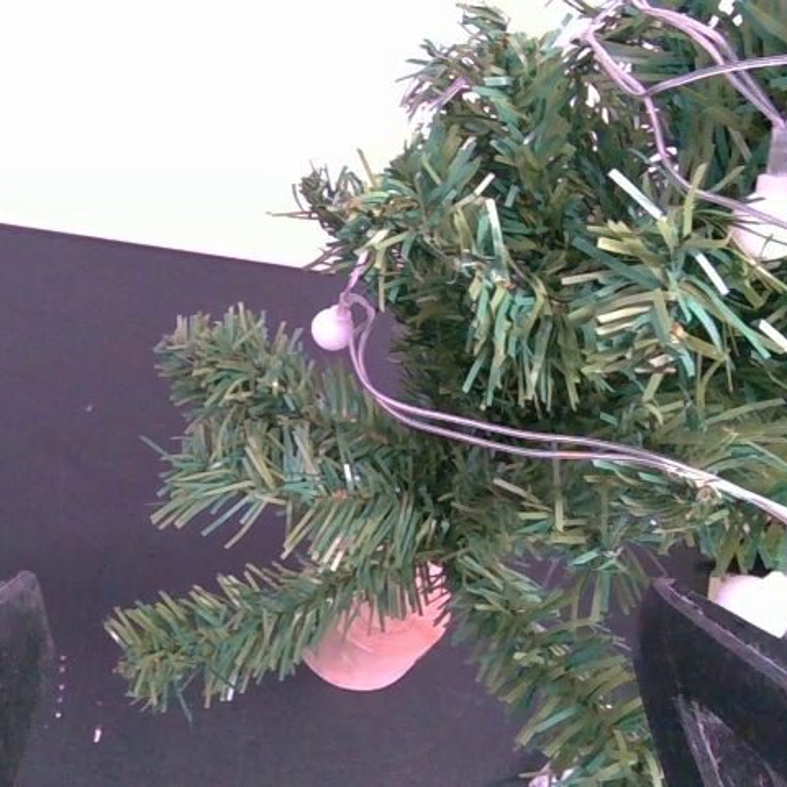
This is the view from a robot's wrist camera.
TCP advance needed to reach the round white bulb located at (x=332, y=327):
14.6 cm
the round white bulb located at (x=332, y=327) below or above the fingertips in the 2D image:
above
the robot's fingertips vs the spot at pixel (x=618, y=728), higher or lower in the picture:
higher
